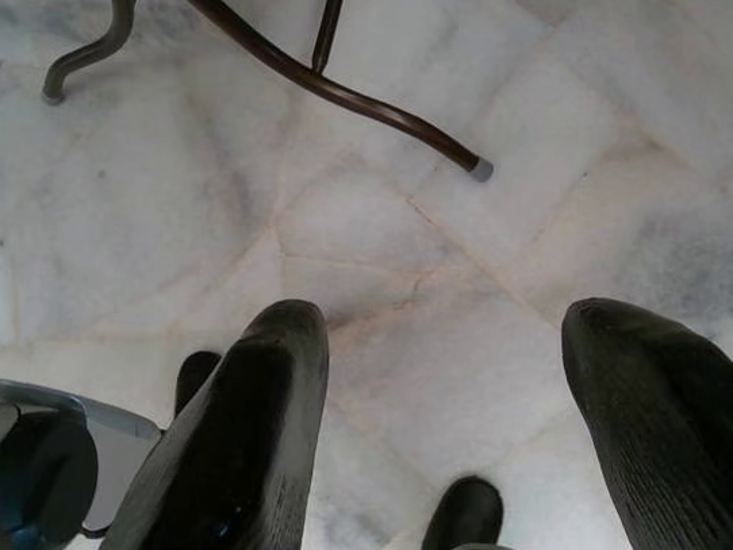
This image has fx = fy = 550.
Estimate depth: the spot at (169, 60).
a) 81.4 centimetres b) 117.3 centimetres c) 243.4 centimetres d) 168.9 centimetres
a
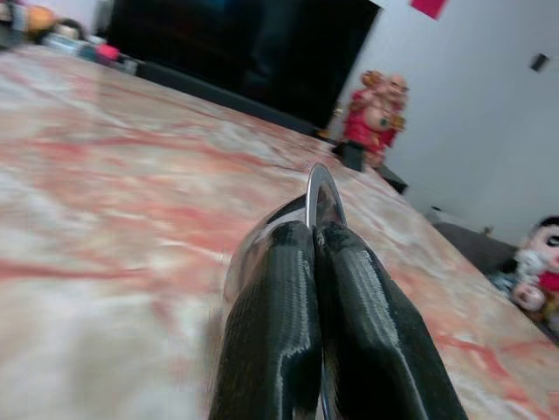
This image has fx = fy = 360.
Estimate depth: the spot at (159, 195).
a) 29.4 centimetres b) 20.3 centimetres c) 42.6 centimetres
c
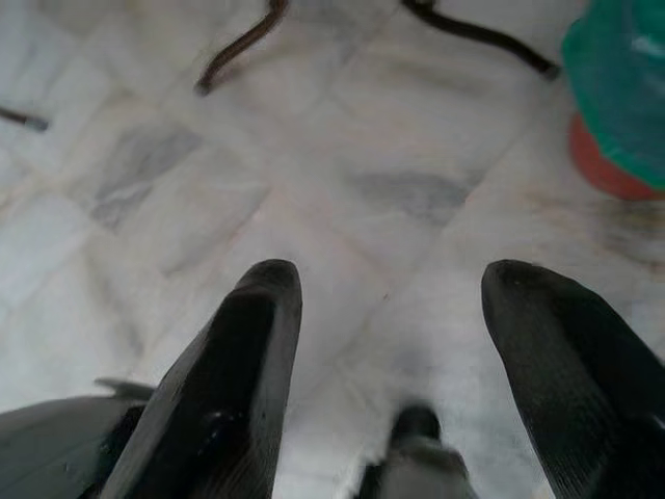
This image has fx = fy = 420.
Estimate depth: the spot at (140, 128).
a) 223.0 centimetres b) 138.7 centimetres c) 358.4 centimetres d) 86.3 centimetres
d
